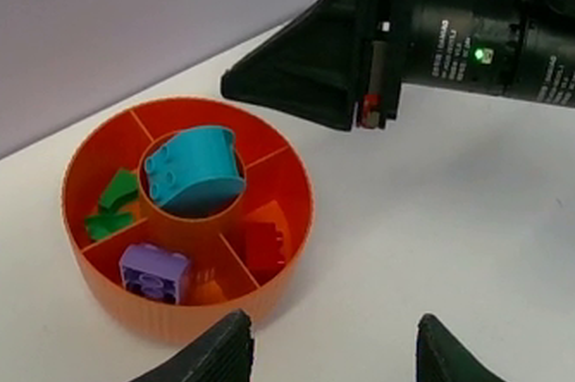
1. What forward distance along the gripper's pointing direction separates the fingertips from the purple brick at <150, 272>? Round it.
Still 13 cm.
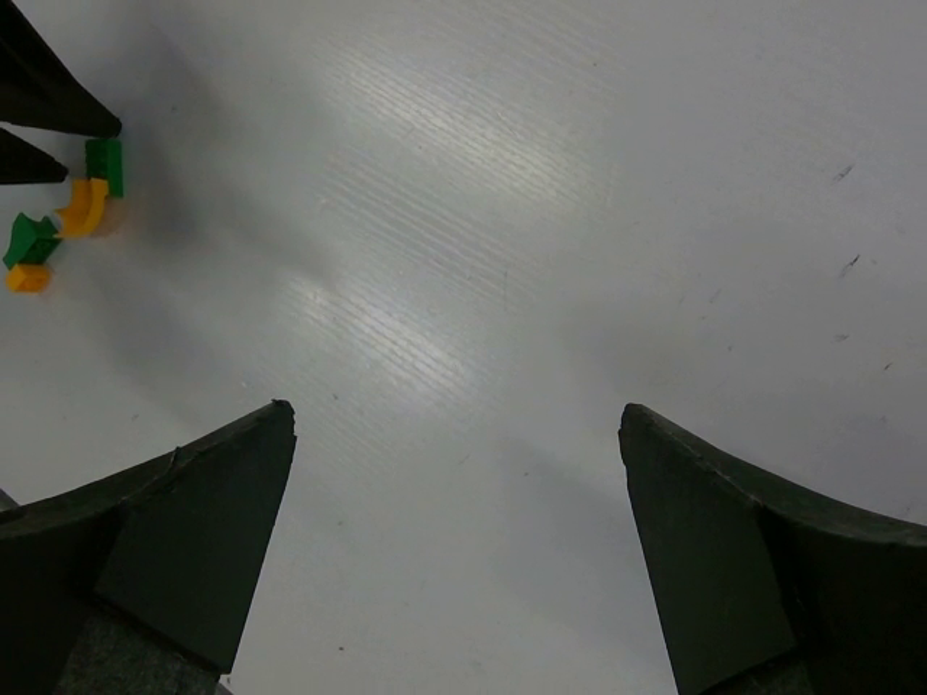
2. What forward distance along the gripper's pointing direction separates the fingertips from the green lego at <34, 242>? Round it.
Still 18 cm.
